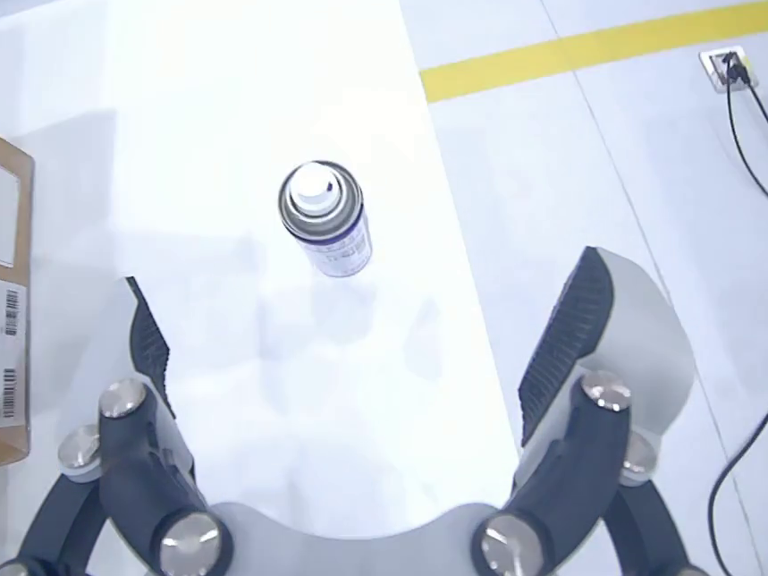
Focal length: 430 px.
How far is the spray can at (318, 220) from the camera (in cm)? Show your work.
True span ~ 4.1 cm
Edge pixels: (285, 226), (365, 213)
Span in the image = sqrt((365 - 285)**2 + (226 - 213)**2) = 81 px
Depth = focal length * true span / span in the image = 430 * 4.1 / 81 = 21.8 cm
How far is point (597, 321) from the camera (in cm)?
8.2
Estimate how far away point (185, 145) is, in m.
0.338
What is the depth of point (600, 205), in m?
0.926
